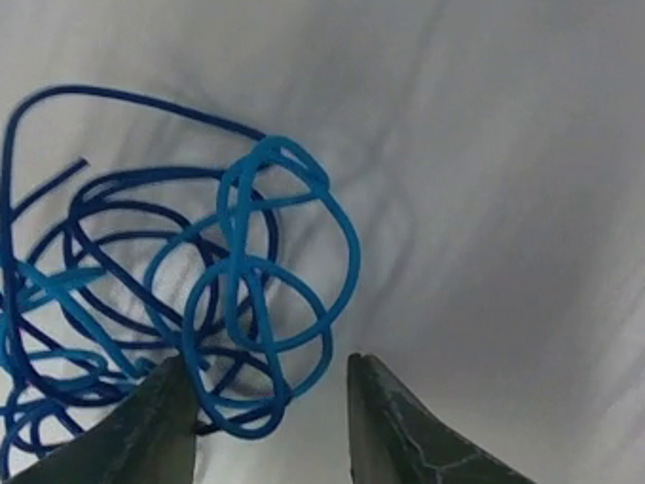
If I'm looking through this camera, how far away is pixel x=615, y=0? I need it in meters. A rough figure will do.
0.14 meters, roughly.

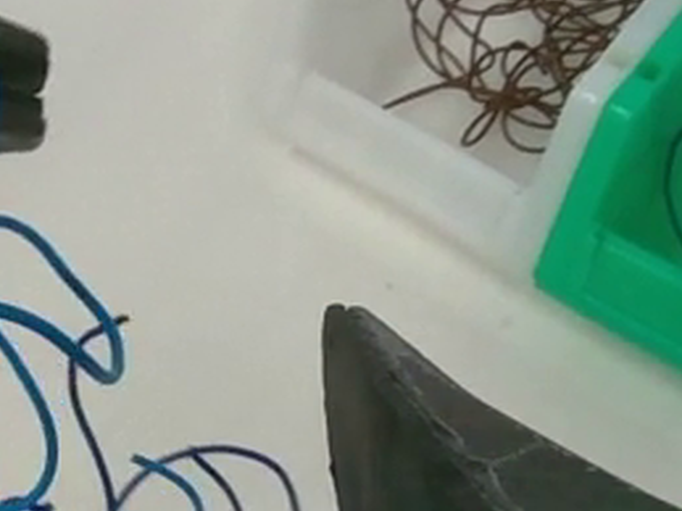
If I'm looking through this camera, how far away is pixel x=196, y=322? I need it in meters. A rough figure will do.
0.43 meters, roughly.

